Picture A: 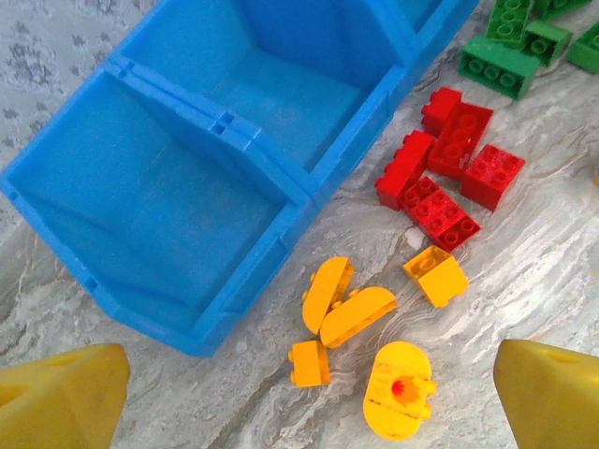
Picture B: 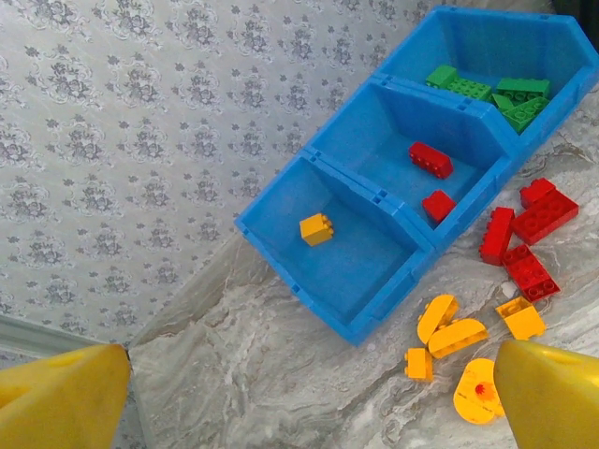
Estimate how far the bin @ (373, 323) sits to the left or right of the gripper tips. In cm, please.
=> 8.1 to the right
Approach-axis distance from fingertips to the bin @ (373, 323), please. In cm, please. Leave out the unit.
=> 28.5
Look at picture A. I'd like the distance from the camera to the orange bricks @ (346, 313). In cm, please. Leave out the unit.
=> 27.5
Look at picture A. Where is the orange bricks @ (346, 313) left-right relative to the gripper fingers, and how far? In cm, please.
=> 2.9 to the right
